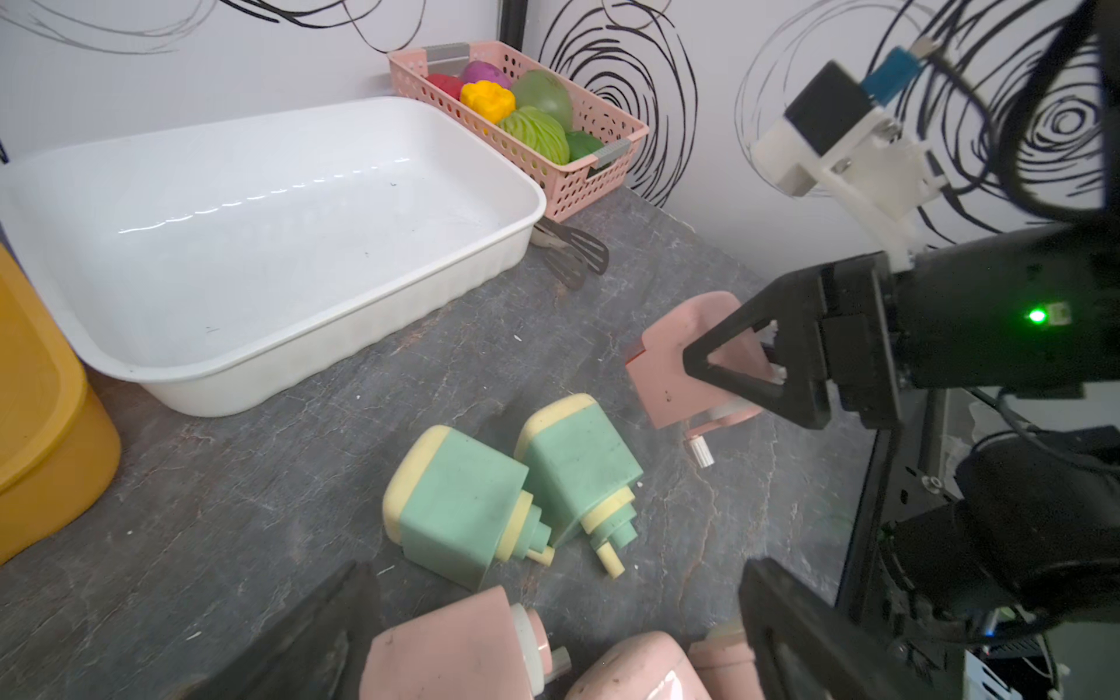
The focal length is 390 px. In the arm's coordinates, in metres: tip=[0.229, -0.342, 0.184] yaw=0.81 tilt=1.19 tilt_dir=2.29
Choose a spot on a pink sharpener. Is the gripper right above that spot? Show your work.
Pink sharpener: at (448, 655)
Going straight down, the gripper lands at: (501, 635)
Error right in the picture ≈ -0.021 m
Error up in the picture ≈ -0.007 m
Picture right, in the arm's axes = (cos(yaw), sin(yaw)) = (cos(0.81), sin(0.81)) = (0.689, 0.724)
Picture up, in the arm's axes = (-sin(yaw), cos(yaw)) = (-0.724, 0.689)
Move = error right × picture right + error up × picture up = -0.021 × (0.689, 0.724) + (-0.007) × (-0.724, 0.689) = (-0.009, -0.020) m
Target = tip + move = (0.229, -0.342) + (-0.009, -0.020) = (0.220, -0.362) m
Length of the move = √((-0.009)² + (-0.020)²) = 0.022 m
Lined up (within 0.02 m)? 0.022 ≥ 0.02, so no
